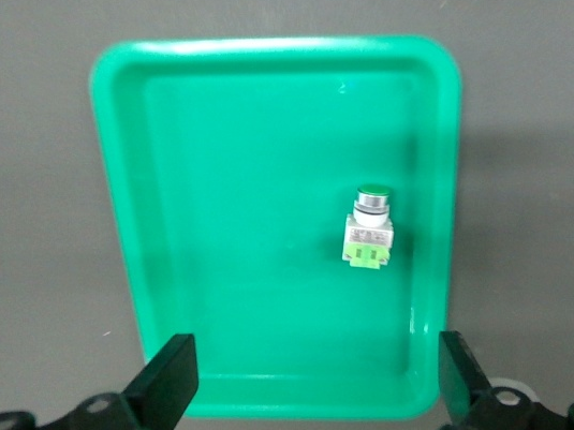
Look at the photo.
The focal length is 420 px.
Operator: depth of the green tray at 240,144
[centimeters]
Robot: 33.3
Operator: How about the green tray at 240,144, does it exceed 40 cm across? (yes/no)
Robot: no
